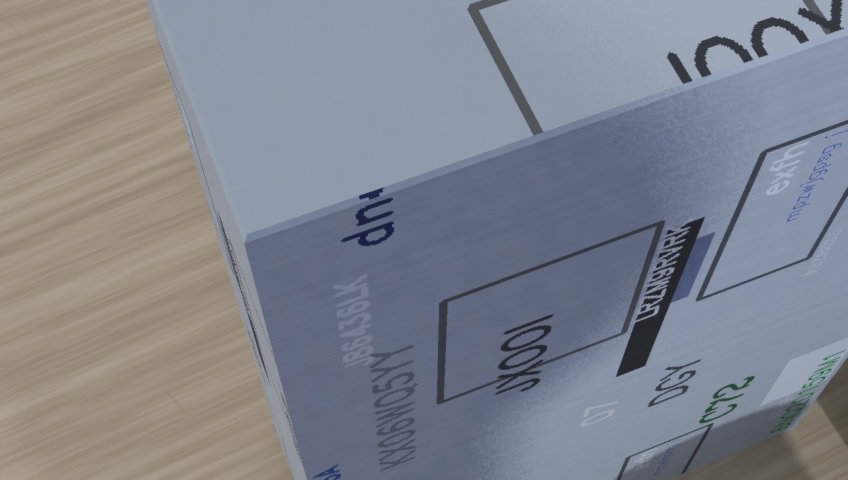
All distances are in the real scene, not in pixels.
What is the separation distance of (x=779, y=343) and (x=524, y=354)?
0.096 m

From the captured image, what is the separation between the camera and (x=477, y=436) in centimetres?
28.9

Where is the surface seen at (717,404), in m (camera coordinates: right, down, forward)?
(0.081, 0.045, 0.349)

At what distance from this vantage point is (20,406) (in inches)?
16.41

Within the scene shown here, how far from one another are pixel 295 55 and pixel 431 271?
0.138ft

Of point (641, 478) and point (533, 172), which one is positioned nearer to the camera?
point (533, 172)

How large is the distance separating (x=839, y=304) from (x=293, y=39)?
0.585ft

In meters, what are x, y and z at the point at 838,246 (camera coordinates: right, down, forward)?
(0.090, 0.001, 0.274)

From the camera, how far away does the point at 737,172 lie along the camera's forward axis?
220mm

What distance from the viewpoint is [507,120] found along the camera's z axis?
0.183m

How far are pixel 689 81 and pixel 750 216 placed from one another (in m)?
0.060

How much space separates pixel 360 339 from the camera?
21.8cm

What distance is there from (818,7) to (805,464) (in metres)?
0.248

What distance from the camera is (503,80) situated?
187 mm

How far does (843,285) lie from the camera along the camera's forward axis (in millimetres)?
300

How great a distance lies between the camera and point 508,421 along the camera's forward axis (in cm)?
28.9

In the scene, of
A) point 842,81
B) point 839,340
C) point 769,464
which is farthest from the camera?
point 769,464

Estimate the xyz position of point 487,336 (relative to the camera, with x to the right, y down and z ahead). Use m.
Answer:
(0.012, 0.018, 0.239)

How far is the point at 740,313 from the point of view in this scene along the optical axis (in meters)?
0.288

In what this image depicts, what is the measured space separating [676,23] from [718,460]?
24.7cm

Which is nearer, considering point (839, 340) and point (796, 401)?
point (839, 340)

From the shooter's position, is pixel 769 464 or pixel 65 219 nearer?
pixel 769 464

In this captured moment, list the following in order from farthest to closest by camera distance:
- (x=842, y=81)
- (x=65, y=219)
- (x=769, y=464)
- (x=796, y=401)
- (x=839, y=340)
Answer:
(x=65, y=219) → (x=769, y=464) → (x=796, y=401) → (x=839, y=340) → (x=842, y=81)
